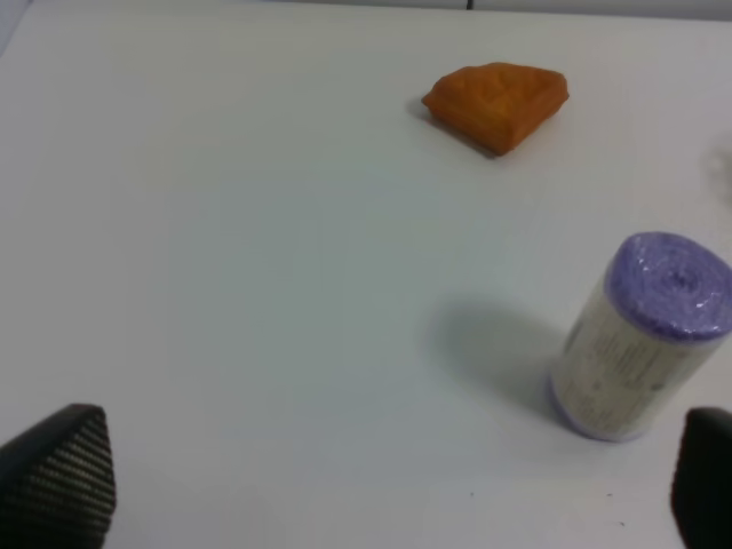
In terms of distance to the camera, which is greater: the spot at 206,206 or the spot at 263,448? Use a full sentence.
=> Comparing how far the spot at 206,206 and the spot at 263,448 are from the camera, the farther is the spot at 206,206.
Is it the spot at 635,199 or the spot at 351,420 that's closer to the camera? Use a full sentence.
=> The spot at 635,199 and the spot at 351,420 differ in depth, and the closer of them is the spot at 351,420.
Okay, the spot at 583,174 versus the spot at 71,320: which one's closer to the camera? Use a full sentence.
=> Of the two, the spot at 583,174 and the spot at 71,320, the one nearest the camera is the spot at 71,320.
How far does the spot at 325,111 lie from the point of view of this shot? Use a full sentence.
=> Seen from the camera, the spot at 325,111 lies at a depth of 570 mm.
